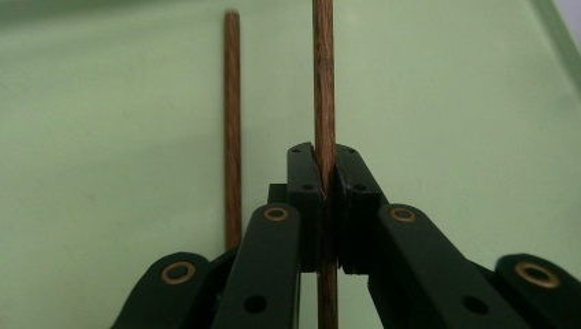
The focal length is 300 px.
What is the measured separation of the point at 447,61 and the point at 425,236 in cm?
15.6

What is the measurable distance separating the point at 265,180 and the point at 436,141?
102mm

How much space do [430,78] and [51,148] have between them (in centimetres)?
18.2

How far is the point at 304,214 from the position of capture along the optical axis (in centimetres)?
7.7

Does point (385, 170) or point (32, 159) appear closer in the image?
point (32, 159)

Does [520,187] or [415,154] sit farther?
[520,187]

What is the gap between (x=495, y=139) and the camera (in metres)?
0.18

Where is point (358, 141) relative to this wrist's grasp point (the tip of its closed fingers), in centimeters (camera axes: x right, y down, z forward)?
(2.3, -1.7, 3.0)

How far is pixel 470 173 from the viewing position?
16.9cm

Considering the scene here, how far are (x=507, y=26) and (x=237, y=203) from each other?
0.776 feet

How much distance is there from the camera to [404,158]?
15.2 centimetres

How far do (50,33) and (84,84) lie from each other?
0.067 ft

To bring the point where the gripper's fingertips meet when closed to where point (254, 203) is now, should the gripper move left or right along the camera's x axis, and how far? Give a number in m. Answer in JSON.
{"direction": "left", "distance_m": 0.024}

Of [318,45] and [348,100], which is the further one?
[348,100]

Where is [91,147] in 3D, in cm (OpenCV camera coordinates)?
(-6.6, -0.6, 9.9)

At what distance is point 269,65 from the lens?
132 mm

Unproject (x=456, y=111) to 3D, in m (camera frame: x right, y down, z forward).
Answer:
(0.100, -0.031, 0.175)

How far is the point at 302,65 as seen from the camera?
0.455ft

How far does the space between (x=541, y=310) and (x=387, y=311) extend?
0.100 ft

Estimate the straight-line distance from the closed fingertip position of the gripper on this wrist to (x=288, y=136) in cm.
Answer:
2.7

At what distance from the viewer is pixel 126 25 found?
11.1 centimetres

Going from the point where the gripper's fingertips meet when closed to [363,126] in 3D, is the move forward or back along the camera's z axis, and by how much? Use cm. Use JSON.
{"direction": "forward", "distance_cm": 3.3}

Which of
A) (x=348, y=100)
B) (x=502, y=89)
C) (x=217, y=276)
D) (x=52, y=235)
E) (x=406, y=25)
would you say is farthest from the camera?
(x=502, y=89)

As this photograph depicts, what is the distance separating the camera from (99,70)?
104mm

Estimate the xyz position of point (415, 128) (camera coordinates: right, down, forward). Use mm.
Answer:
(68, -19, 159)

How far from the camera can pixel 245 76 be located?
0.415ft

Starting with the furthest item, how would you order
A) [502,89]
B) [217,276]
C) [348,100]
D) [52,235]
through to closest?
[502,89], [348,100], [52,235], [217,276]
